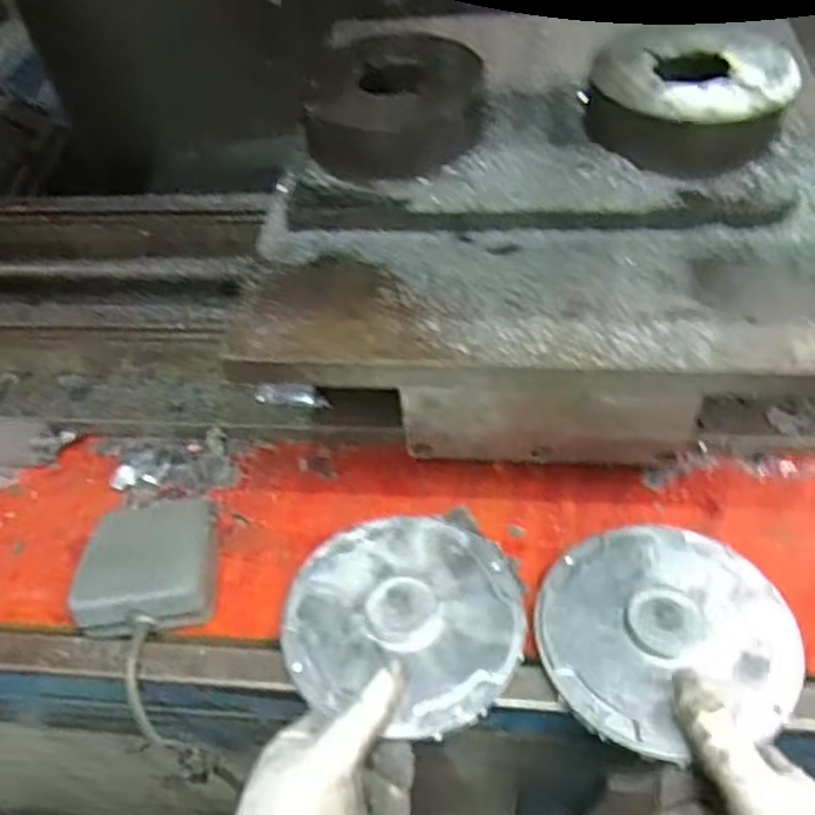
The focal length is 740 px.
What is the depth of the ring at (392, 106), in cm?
45.3
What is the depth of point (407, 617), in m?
0.420
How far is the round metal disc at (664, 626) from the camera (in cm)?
41.7
